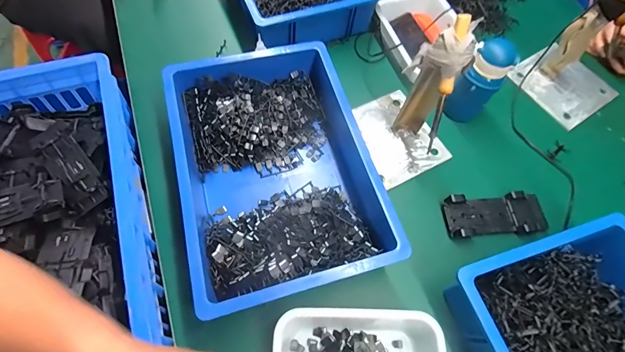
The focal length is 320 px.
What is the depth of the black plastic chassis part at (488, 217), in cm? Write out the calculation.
Endpoints: (443, 216), (542, 210)
True size ≈ 18.9 cm
Size in pixels = √((542 - 443)² + (216 - 210)²) = 99 px
Distance from the camera = focal length × true size / size in pixels = 320 × 18.9 / 99 = 61.1 cm
